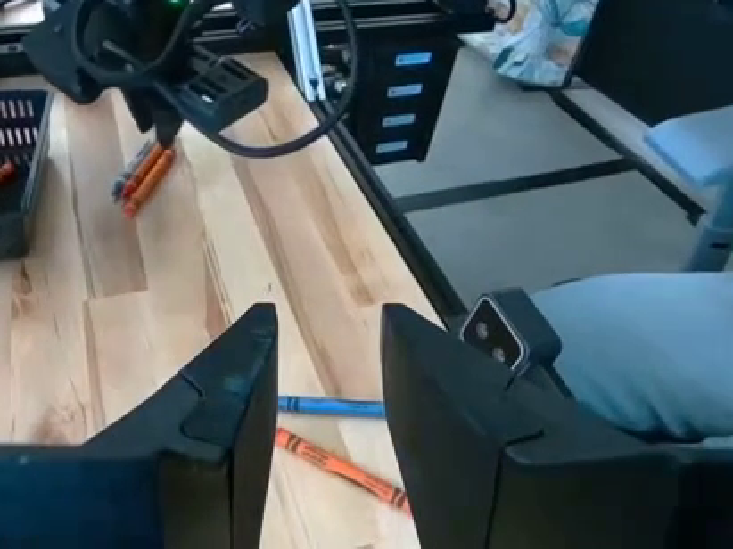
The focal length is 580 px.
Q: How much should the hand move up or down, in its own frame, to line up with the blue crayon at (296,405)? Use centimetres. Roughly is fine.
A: 15 centimetres down
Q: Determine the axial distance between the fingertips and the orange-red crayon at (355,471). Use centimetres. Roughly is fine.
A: 15 centimetres
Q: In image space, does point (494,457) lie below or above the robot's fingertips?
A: below
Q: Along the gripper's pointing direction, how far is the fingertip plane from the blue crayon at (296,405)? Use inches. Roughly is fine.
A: 7 inches
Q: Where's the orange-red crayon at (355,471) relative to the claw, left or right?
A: right
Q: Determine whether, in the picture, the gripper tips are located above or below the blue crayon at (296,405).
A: above
